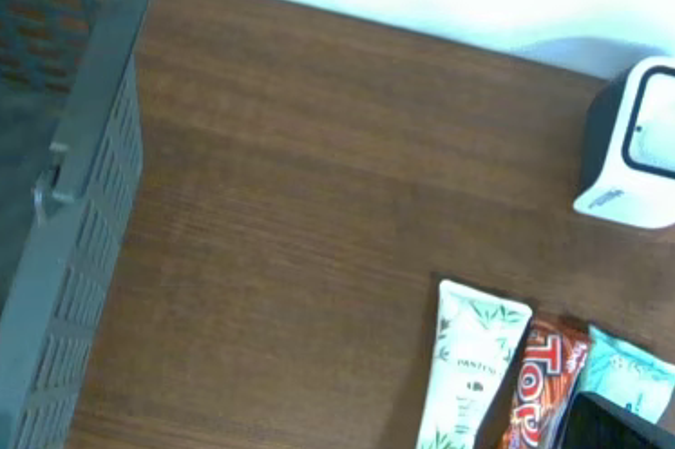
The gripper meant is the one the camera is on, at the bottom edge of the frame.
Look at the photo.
To grasp the red foil packet, the jaws have to slide right.
To be level with the red foil packet, the gripper must still advance 31.2 cm.
